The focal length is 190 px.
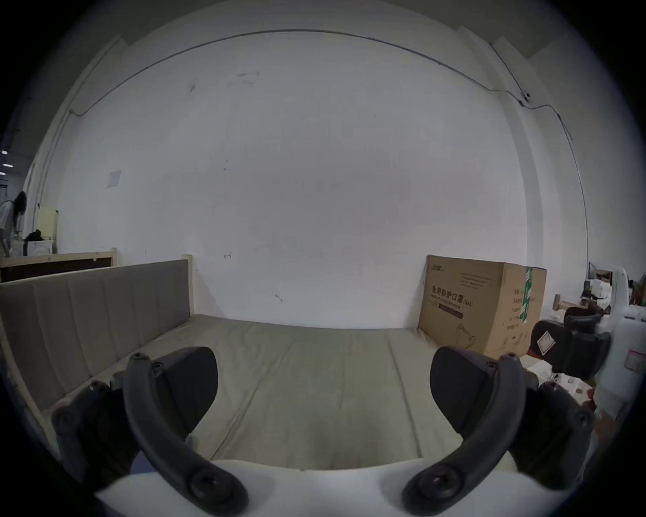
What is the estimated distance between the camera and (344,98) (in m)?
1.02

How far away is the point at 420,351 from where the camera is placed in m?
0.81

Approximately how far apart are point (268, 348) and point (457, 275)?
3.305 feet

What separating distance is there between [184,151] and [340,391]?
1.66 metres

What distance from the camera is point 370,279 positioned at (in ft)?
3.69

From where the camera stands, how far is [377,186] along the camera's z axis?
108.5 cm

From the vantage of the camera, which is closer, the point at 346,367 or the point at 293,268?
the point at 346,367

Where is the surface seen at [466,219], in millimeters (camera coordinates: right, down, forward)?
(1057, -294, 1136)

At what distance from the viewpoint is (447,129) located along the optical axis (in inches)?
41.59

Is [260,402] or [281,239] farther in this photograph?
[281,239]

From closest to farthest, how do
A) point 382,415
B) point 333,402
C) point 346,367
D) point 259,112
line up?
point 382,415 → point 333,402 → point 346,367 → point 259,112

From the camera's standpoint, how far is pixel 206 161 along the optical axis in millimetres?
1003

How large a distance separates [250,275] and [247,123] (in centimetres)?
100.9

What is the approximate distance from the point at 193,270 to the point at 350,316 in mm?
1044

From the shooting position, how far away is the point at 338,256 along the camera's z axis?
1.10 m

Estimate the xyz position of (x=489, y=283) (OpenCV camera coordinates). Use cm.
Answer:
(71.3, 10.5, 61.3)

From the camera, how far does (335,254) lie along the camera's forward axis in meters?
1.10

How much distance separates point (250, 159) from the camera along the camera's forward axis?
1.02 m

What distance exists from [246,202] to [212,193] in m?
0.25

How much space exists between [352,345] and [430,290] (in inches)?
24.14

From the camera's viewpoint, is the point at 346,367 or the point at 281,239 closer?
the point at 346,367

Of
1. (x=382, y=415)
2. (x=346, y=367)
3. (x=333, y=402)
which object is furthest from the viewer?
(x=346, y=367)

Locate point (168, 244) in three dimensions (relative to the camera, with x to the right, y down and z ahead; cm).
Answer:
(-104.8, -10.4, 102.1)
